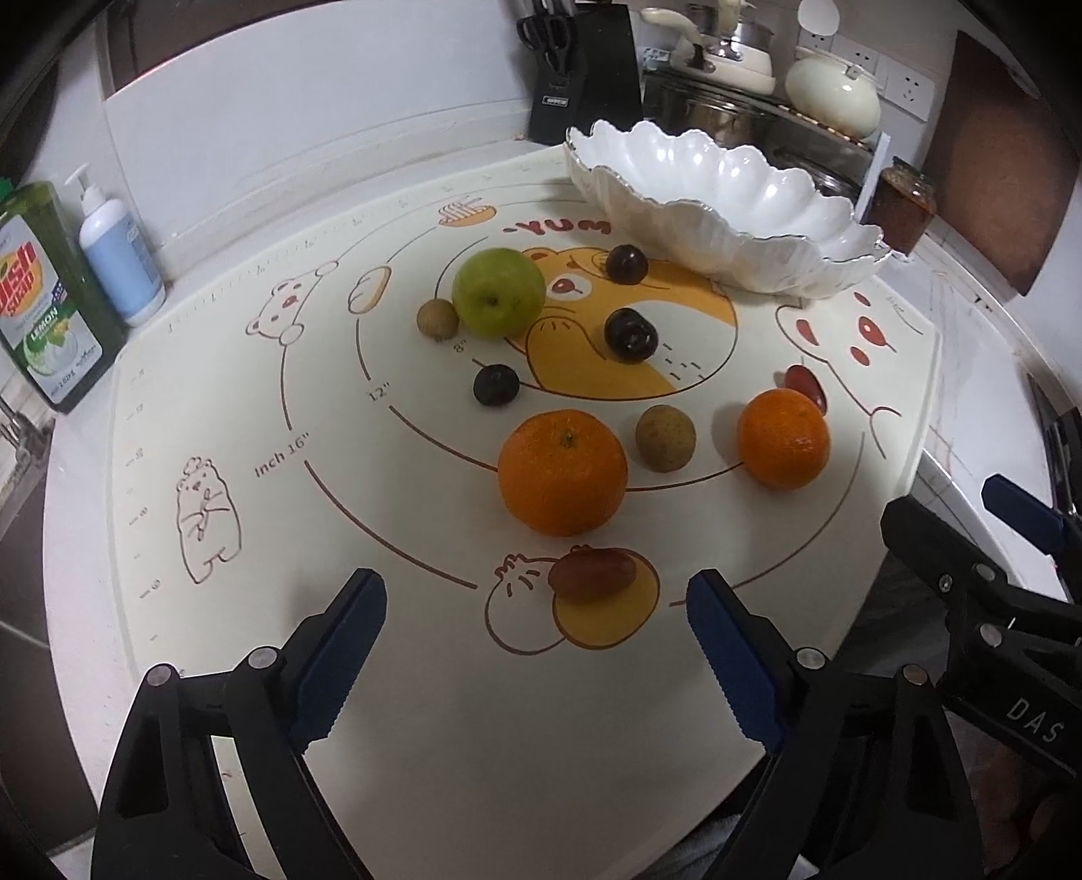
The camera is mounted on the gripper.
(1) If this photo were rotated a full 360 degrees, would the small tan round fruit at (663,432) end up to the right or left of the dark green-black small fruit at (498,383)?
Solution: Right
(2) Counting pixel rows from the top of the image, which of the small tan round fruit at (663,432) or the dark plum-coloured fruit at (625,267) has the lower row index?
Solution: The dark plum-coloured fruit
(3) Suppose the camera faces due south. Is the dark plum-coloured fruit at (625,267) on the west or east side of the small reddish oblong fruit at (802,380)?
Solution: East
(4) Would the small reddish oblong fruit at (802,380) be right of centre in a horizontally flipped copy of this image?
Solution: No
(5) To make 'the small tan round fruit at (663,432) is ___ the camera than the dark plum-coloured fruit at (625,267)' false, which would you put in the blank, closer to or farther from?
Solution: Farther from
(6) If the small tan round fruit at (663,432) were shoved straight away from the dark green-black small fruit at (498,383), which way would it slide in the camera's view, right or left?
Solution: Right
